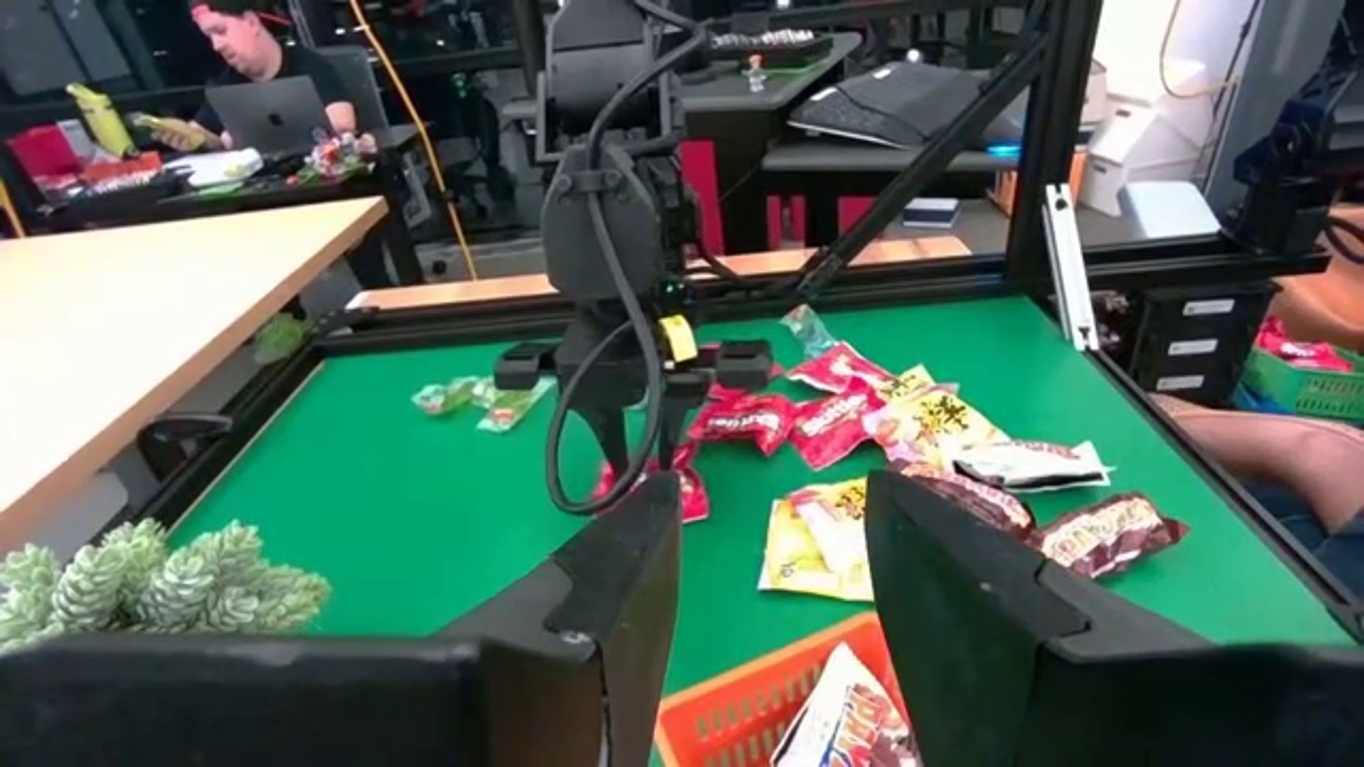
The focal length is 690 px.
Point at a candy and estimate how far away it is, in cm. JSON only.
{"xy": [1115, 531], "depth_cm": 37.6}
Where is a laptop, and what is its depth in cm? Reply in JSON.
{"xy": [271, 113], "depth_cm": 205.8}
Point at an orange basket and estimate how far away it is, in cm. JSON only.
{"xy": [721, 725], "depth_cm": 29.0}
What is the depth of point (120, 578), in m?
0.268
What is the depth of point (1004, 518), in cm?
40.1
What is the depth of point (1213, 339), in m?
0.683
